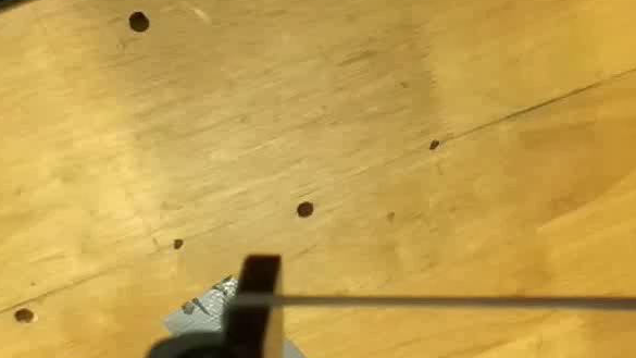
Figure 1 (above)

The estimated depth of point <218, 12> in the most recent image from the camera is 14.8 inches.
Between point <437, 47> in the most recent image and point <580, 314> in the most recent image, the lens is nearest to point <437, 47> in the most recent image.
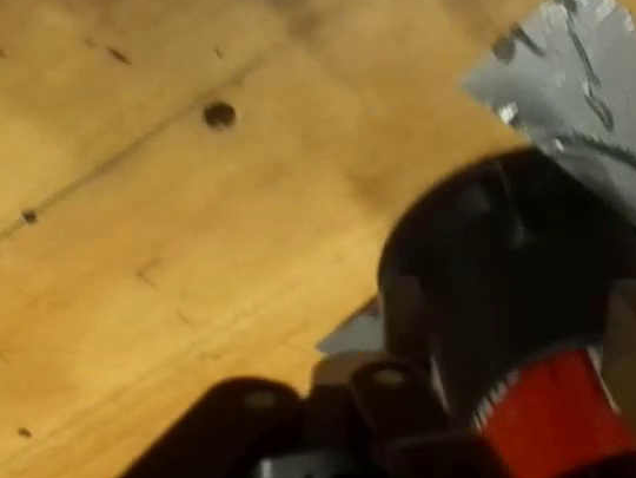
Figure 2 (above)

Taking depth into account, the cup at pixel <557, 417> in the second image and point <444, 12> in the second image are 4.5 inches apart.
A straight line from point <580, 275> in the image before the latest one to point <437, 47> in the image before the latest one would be 7.2 inches long.
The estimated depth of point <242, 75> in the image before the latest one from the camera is 15.4 inches.
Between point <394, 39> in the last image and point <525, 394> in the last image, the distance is 4.1 inches.
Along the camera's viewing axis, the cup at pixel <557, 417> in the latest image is 8.9 inches out.
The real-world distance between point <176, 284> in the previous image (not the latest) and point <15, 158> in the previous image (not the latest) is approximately 4.2 inches.
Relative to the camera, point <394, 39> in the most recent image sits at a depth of 9.6 inches.
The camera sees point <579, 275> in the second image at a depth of 9.8 inches.
